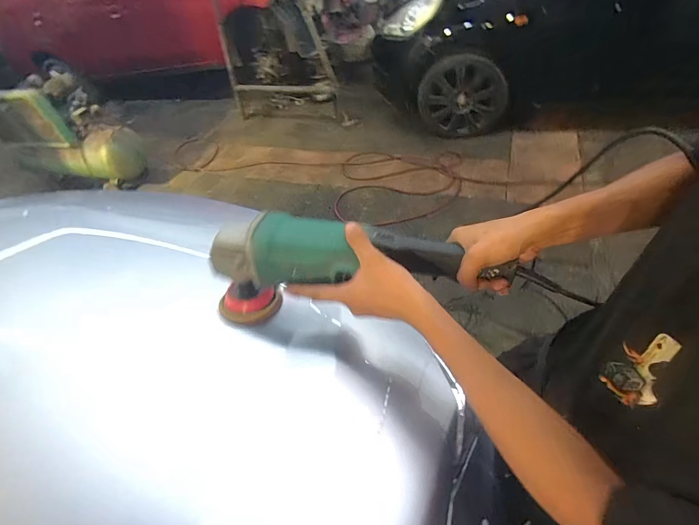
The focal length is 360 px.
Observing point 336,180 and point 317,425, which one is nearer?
point 317,425

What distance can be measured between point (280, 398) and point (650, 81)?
2.438 m

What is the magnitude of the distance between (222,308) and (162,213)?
2.078 feet

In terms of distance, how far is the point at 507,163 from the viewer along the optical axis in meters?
2.024

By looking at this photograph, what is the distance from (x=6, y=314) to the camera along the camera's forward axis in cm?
171.7

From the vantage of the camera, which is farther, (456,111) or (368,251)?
(456,111)

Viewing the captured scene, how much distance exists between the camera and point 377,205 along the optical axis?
2023 mm

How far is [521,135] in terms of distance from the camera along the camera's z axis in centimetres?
198.6

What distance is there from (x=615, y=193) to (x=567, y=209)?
0.166 ft

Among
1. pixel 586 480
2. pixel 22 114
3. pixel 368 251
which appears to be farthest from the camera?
pixel 22 114

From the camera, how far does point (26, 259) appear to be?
1.802m

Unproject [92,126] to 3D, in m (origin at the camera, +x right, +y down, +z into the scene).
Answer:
(-1.470, -0.784, 2.079)

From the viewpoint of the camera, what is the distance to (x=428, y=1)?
1816 millimetres

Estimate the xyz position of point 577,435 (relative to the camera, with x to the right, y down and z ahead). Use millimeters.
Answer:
(205, 154, 314)

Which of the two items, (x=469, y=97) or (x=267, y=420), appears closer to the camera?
(x=267, y=420)

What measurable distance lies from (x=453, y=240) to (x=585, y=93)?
218.6 centimetres

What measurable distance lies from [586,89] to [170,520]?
2.794 m

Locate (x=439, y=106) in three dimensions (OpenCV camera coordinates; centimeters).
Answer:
(57.3, -98.6, 221.6)

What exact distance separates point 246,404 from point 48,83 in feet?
6.839

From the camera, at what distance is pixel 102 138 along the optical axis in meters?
2.149

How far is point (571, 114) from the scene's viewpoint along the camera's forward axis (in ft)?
6.695

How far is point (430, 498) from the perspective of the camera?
0.395 meters

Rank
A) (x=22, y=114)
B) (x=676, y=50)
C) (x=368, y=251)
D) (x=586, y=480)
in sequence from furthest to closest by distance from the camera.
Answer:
1. (x=22, y=114)
2. (x=676, y=50)
3. (x=368, y=251)
4. (x=586, y=480)
